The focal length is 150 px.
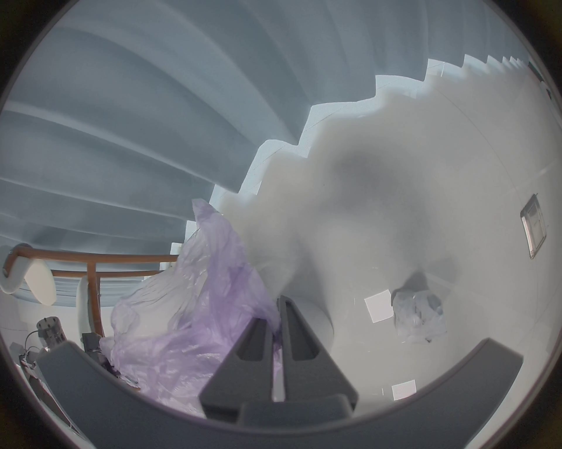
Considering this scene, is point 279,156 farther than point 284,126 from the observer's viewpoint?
Yes

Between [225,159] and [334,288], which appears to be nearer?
[334,288]

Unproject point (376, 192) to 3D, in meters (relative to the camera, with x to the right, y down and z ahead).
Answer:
(0.168, -0.059, 0.237)

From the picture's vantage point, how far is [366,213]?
24.5cm

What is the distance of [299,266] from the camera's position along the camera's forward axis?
0.999 ft

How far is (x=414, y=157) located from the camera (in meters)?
0.200

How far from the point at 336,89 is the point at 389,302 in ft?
1.385

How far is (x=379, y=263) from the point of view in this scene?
0.740ft

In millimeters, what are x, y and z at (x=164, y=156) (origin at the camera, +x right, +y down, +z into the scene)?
(-216, -127, 223)

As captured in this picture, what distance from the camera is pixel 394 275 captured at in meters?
0.209

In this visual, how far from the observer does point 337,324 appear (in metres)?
0.250

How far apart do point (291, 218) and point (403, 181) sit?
0.225 m

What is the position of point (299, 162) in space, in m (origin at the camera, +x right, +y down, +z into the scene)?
(0.042, -0.141, 0.324)

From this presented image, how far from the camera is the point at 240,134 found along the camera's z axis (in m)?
0.329

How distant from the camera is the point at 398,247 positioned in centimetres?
21.1

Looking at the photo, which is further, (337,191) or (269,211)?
(269,211)

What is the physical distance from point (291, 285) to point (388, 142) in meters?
0.344

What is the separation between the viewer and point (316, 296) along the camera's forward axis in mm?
279

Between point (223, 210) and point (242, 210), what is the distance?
0.082 metres

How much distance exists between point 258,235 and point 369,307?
0.279 metres

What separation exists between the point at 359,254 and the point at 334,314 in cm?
12.5
